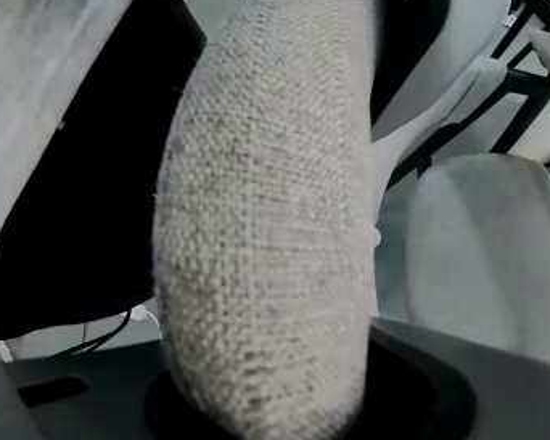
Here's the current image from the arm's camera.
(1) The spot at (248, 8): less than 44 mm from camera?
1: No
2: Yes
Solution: 1: No
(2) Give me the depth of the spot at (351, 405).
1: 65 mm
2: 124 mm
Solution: 1: 65 mm
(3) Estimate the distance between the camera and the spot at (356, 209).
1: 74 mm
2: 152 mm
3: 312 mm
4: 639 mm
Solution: 1: 74 mm
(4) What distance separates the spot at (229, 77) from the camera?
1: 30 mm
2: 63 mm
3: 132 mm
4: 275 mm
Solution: 2: 63 mm
